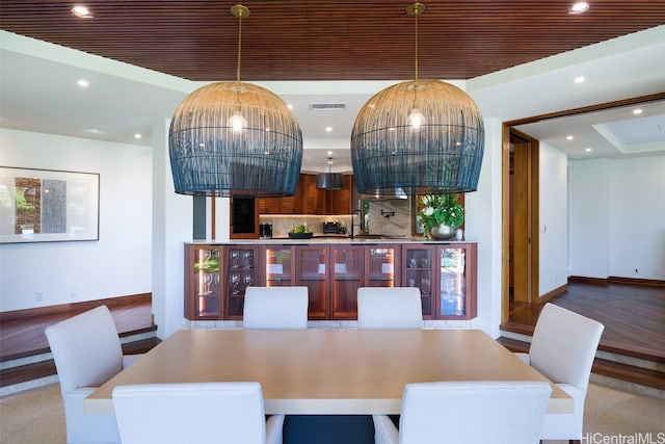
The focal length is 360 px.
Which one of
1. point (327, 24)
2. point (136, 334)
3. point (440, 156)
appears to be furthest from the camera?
point (136, 334)

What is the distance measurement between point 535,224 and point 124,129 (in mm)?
5865

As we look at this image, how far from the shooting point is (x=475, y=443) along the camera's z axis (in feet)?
3.87

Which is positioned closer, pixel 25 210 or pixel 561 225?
pixel 25 210

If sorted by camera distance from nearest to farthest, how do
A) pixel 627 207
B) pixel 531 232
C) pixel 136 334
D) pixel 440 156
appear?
pixel 440 156
pixel 136 334
pixel 531 232
pixel 627 207

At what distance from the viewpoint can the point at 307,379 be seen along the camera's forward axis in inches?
61.9

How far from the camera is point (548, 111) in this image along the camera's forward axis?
392 centimetres

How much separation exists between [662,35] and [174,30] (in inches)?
135

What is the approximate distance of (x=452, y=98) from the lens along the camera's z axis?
5.27 ft

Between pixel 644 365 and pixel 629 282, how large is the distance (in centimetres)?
448

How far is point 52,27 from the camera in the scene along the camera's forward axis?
2.50 meters

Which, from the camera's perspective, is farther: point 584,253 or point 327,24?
point 584,253

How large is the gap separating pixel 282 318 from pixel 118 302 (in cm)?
407

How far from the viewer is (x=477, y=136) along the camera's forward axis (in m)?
1.62

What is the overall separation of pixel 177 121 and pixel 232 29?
1.33 m

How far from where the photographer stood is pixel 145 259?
5680 mm

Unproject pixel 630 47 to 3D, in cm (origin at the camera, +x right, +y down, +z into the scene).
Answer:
(215, -126, 256)

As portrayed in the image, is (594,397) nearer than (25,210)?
Yes

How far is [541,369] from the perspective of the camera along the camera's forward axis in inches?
80.8

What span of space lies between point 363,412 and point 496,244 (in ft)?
11.1

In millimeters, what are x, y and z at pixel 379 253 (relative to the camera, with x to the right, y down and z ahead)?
(568, 375, 4270)

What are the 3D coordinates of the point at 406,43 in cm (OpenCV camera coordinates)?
(58, -140, 278)

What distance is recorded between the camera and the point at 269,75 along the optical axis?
335 centimetres
